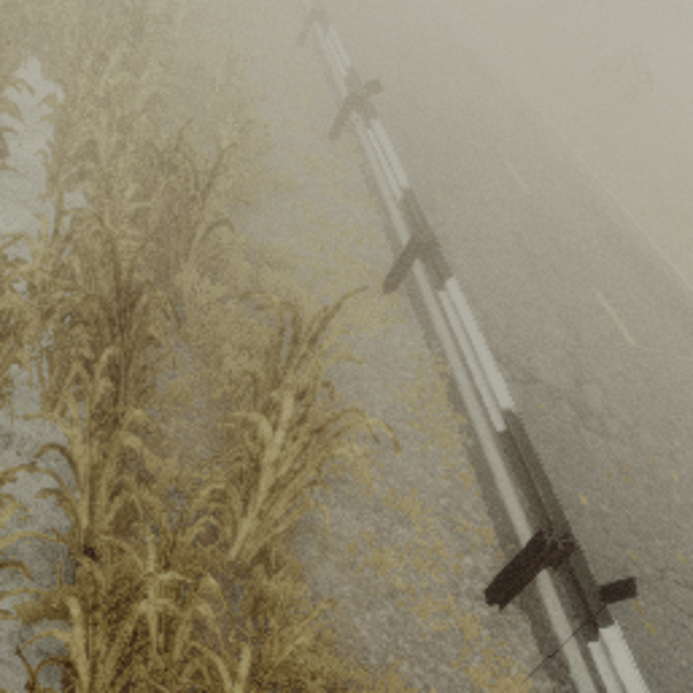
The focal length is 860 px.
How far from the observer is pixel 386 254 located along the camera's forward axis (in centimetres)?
1246

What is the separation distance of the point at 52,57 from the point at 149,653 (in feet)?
31.6

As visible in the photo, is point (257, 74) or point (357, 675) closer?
point (357, 675)

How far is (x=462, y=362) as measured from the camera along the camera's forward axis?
1058 centimetres

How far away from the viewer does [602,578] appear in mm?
8271

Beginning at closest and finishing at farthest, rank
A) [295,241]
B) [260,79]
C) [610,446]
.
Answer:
[610,446] < [295,241] < [260,79]

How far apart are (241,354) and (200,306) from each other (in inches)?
39.6

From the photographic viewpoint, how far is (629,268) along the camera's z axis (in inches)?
659

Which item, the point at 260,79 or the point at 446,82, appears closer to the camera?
the point at 260,79

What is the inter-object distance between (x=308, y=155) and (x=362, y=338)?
4.89m

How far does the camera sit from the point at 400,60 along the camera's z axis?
21.8 meters

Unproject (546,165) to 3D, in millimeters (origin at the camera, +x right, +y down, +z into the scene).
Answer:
(4264, -3893, 20074)

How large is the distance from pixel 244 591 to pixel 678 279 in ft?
46.4

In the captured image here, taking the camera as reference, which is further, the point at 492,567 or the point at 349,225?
the point at 349,225

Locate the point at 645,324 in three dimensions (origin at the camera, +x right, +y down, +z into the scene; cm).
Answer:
(469, -28, 1452)

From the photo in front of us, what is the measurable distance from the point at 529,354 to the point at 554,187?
8260mm

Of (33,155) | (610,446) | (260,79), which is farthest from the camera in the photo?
(260,79)

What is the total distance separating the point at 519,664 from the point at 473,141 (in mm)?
13615

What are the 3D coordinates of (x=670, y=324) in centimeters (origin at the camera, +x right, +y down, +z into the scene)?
(527, -29, 1515)

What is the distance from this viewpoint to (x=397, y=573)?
7234 mm

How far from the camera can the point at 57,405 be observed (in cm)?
689

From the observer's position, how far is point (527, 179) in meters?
18.3

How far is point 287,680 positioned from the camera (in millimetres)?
5666
